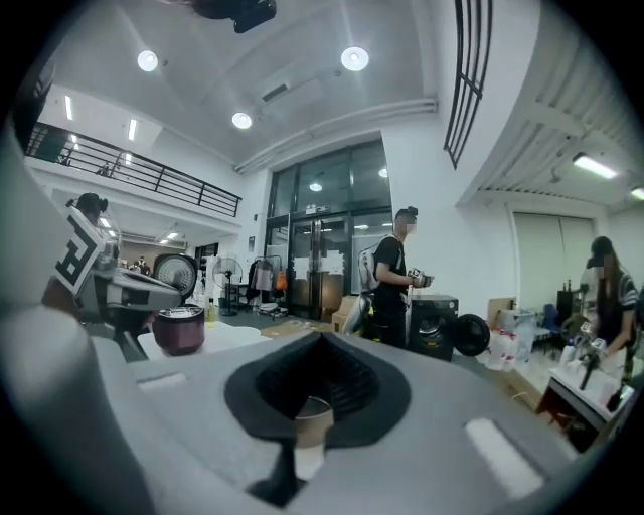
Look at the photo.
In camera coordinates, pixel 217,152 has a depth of 3.85 metres.
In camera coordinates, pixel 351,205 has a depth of 3.32 metres.
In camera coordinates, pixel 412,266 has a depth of 2.50 metres.
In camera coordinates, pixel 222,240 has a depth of 5.23 metres.
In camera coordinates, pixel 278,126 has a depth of 3.34 metres.
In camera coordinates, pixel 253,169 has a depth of 4.78 metres.
